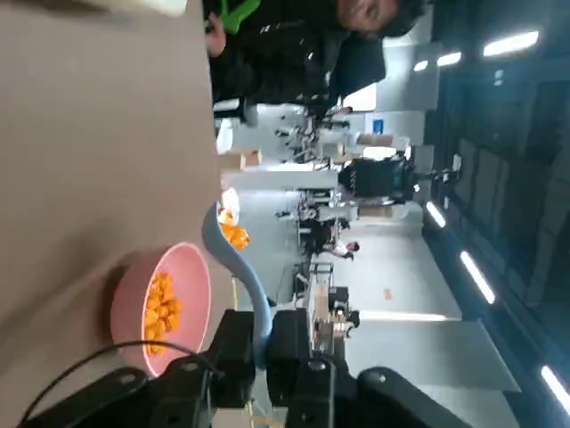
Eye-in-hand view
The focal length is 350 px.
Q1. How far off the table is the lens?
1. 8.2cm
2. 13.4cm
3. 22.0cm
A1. 3

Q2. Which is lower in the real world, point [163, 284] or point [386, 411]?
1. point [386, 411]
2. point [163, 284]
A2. 2

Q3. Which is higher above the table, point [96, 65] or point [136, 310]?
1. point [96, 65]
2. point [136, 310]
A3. 2

